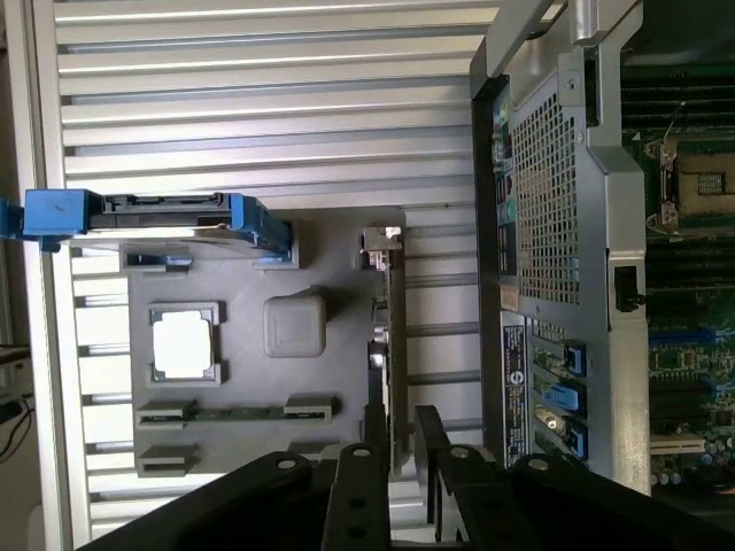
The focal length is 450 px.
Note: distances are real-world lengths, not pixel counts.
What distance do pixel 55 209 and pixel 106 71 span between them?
0.732 feet

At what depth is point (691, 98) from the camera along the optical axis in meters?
0.339

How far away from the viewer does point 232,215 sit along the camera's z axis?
0.196 m

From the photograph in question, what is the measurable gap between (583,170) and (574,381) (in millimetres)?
104

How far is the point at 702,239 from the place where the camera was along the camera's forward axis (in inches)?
13.42

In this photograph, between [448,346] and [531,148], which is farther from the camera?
[448,346]

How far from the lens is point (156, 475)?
334 mm

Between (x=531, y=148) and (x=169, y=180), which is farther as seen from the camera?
(x=169, y=180)

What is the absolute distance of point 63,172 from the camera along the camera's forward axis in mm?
359

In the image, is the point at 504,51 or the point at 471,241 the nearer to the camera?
the point at 504,51

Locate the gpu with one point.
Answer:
(395, 333)

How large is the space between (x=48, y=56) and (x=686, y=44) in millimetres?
482

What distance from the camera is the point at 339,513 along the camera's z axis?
0.081 meters

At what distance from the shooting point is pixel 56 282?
35.9cm

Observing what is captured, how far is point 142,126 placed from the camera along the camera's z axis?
35.9 centimetres

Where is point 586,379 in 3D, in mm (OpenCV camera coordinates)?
(105, 47, 214)

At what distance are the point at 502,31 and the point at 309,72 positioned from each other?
155 millimetres

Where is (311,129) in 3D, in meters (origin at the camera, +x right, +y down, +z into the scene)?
(-0.044, -0.121, 0.360)
